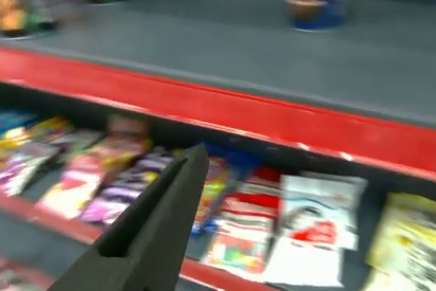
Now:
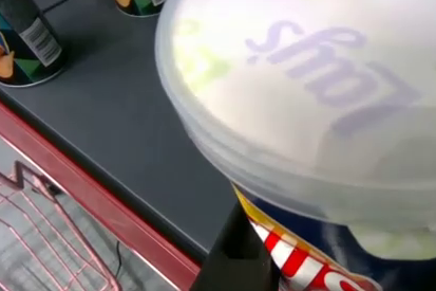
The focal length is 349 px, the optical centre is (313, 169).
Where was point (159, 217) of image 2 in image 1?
[144, 69]
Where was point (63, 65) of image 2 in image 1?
[57, 31]
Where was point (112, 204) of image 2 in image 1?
[109, 71]
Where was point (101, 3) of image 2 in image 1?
[77, 9]
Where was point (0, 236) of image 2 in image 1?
out of view
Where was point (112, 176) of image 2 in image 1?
[106, 61]
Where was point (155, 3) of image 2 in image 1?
out of view
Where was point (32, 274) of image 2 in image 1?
out of view
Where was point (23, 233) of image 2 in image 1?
out of view
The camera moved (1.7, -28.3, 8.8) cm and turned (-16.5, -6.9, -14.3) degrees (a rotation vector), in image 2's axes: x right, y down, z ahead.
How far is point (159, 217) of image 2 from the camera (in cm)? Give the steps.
Same point in image 1: (144, 69)
Lens distortion: small
Without the rotation = (144, 69) rotated by (16.5, 6.9, 14.3) degrees = (217, -84)
Disparity in y = -84 - 217 = -301 px
Pixels from centre = -84 - 169 = -253 px
Depth = (focal length · move down - pixels from centre · move ahead) / disparity = (349 · (-28.3) - (-253) · 8.8) / (-301) = (-9876.7 - (-2226.4)) / (-301) = -7650.3 / (-301) = 25.4 cm
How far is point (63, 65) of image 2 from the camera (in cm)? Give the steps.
Same point in image 1: (57, 31)
Lens distortion: small
Without the rotation = (57, 31) rotated by (16.5, 6.9, 14.3) degrees = (132, -152)
Disparity in y = -152 - 65 = -217 px
Pixels from centre = -152 - 169 = -321 px
Depth = (focal length · move down - pixels from centre · move ahead) / disparity = (349 · (-28.3) - (-321) · 8.8) / (-217) = (-9876.7 - (-2824.8)) / (-217) = -7051.9 / (-217) = 32.5 cm
